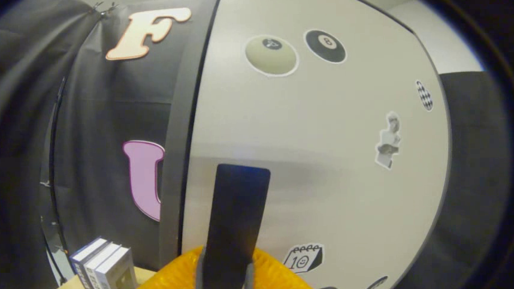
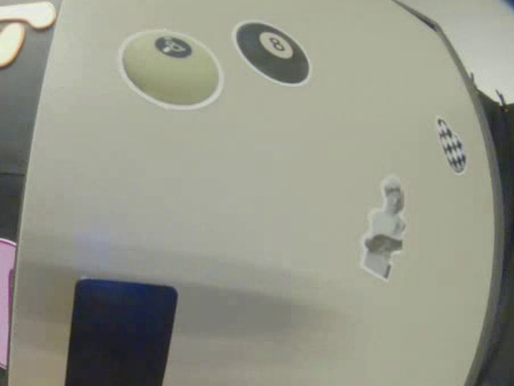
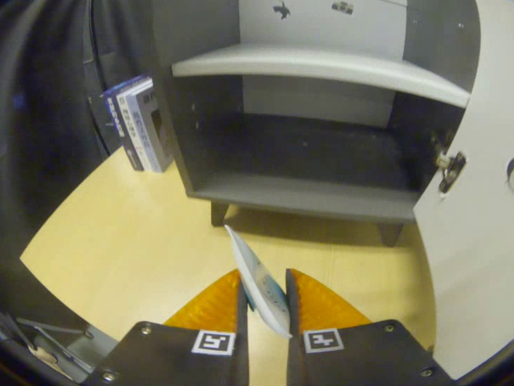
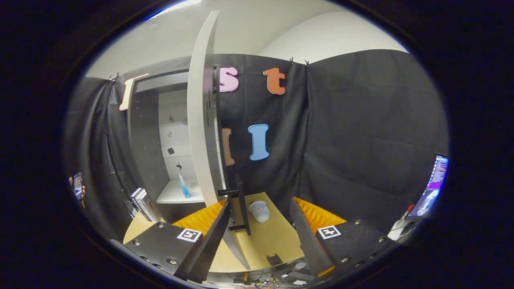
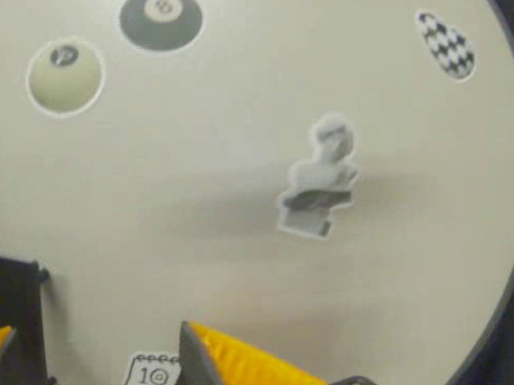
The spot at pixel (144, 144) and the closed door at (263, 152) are 5 cm apart.
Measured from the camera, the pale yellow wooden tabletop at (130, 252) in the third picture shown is 36 cm away.
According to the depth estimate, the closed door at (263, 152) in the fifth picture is 15 cm from the camera.
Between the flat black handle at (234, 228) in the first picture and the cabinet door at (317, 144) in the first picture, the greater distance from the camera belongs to the cabinet door.
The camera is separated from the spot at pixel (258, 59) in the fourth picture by 79 cm.
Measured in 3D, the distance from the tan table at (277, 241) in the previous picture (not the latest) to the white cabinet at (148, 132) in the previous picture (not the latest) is 92 cm.
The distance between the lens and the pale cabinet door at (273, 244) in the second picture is 16 cm.
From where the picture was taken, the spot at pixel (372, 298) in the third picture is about 29 cm away.
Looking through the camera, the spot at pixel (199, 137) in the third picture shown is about 30 cm away.
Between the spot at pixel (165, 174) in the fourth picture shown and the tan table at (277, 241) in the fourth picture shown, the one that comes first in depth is the tan table at (277, 241) in the fourth picture shown.
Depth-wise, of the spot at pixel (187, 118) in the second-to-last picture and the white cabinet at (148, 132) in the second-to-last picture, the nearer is the white cabinet at (148, 132) in the second-to-last picture.
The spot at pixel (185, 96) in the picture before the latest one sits 66 cm from the camera.
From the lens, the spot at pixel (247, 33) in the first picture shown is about 14 cm away.
